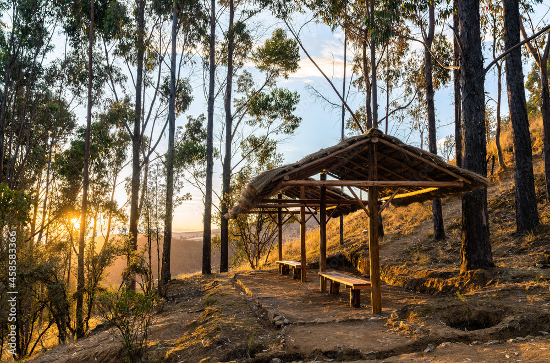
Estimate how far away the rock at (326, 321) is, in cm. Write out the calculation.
Endpoints: (316, 321), (336, 319)
Real size ≈ 30.6 cm
Size in the image = √((336 − 316)² + (321 − 319)²) = 20 px
Focal length ≈ 340 px
Distance from the camera = focal length × real size / size in the image = 340 × 30.6 / 20 = 520.2 cm
